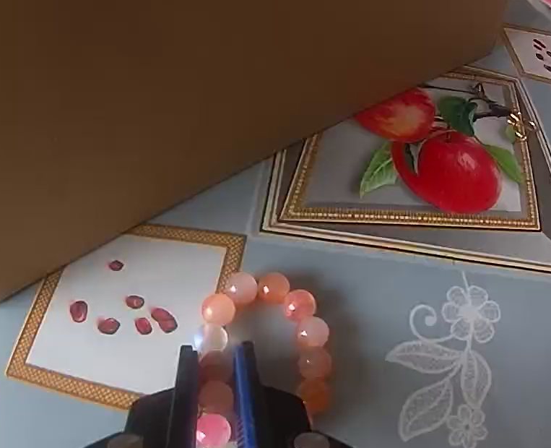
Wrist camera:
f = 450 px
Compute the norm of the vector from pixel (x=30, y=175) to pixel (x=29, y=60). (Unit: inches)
1.4

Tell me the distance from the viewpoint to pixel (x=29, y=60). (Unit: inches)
3.4

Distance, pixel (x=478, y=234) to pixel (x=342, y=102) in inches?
3.0

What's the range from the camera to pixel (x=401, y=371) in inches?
4.9

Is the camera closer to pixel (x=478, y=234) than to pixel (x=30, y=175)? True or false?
false

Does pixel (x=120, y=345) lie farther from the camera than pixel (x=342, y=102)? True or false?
false

